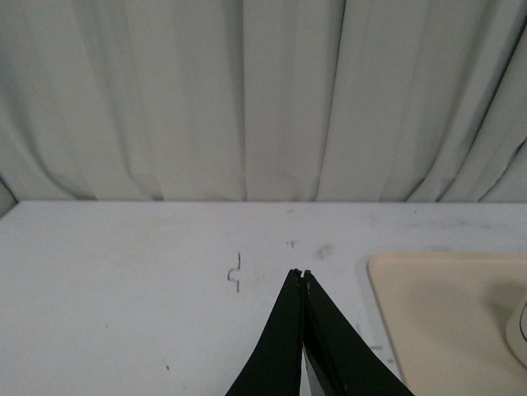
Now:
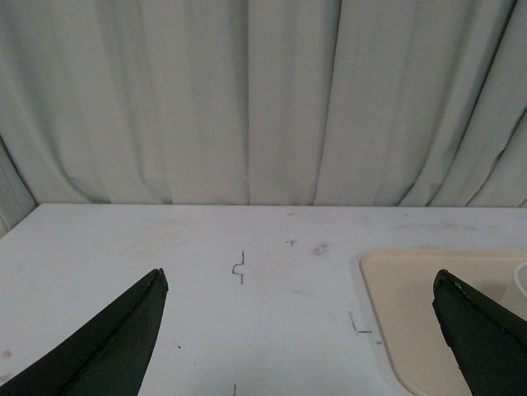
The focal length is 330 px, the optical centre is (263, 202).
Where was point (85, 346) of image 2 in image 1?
on the gripper
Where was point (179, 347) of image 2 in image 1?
[167, 368]
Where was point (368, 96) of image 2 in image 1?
[377, 82]
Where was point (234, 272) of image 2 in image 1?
[229, 278]
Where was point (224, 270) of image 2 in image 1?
[218, 275]
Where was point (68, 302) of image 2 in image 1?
[45, 314]
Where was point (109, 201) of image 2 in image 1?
[95, 198]
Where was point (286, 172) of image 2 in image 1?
[285, 166]
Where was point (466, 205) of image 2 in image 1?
[480, 200]
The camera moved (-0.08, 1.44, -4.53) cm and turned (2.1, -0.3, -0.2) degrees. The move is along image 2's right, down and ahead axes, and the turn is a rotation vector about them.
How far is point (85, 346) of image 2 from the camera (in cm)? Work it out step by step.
Match in image 1: it moves with the camera, so can't triangulate
Depth ≈ 6.8 cm
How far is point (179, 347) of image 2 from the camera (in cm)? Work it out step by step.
Match in image 1: (167, 368)
Lens distortion: small
Without the rotation = (167, 368) rotated by (-2.1, 0.3, 0.2) degrees = (166, 383)
Shift in y = 383 − 347 = 36 px
Pixels from centre = 383 − 202 = 181 px
Depth = (focal length × move down − pixels from centre × move ahead) / shift = (330 × 1.44 − 181 × (-4.53)) / 36 = (475.2 − (-819.93)) / 36 = 1295.13 / 36 = 36.0 cm
